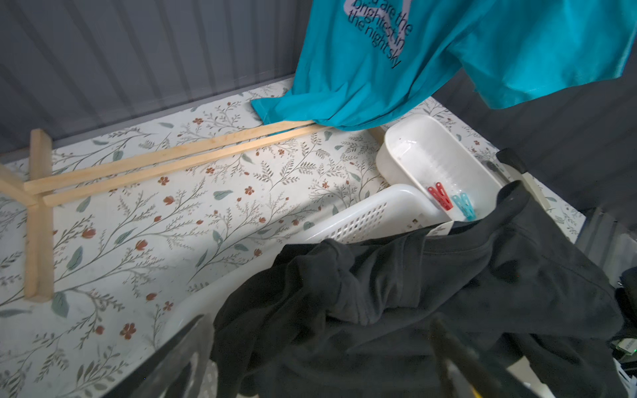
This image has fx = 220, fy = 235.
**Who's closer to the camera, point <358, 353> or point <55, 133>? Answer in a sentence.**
From the camera's viewpoint, the closer of point <358, 353> and point <55, 133> is point <358, 353>.

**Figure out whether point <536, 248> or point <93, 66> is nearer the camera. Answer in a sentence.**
Of point <93, 66> and point <536, 248>, the shallower in depth is point <536, 248>.

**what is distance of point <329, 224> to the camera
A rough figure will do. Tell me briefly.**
The depth at point <329, 224> is 27 cm.

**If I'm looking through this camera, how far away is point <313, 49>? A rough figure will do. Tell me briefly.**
Looking through the camera, point <313, 49> is about 47 cm away.

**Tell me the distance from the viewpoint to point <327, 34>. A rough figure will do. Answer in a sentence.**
From the viewpoint of this photo, point <327, 34> is 44 cm away.

